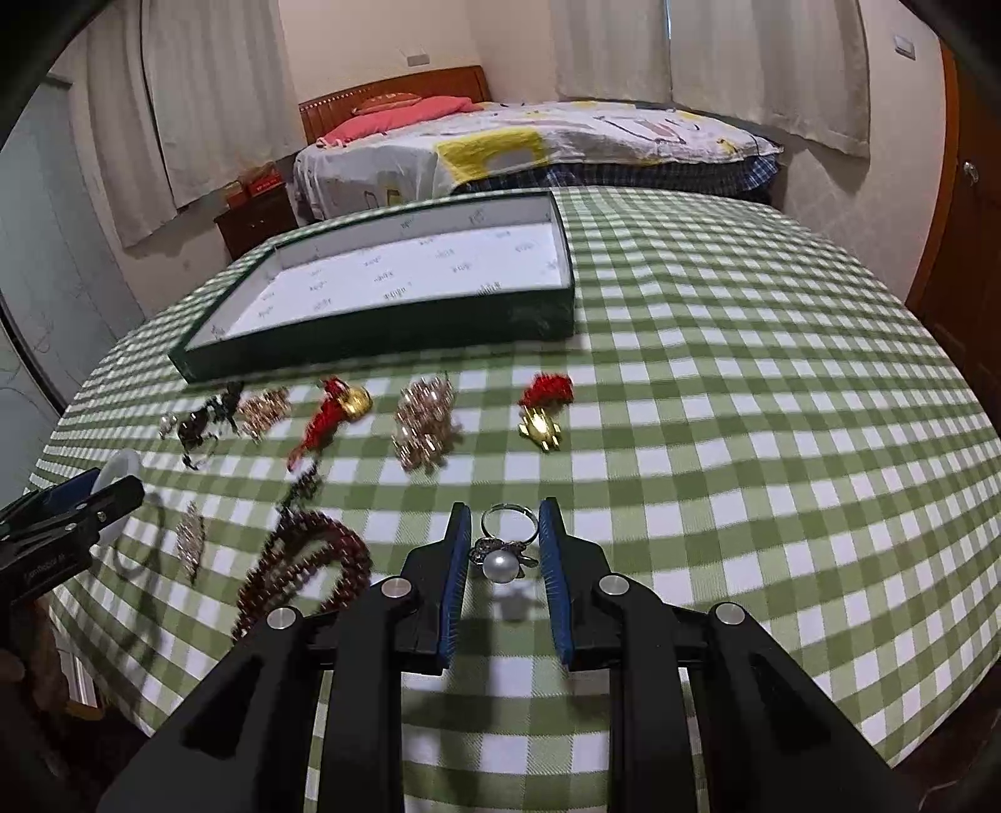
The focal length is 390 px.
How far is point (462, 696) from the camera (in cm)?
10.2
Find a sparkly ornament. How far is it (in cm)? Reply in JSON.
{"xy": [422, 438], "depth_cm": 17.0}
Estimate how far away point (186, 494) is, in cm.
17.2
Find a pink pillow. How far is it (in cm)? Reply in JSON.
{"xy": [432, 108], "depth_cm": 163.5}
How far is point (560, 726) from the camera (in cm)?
9.2
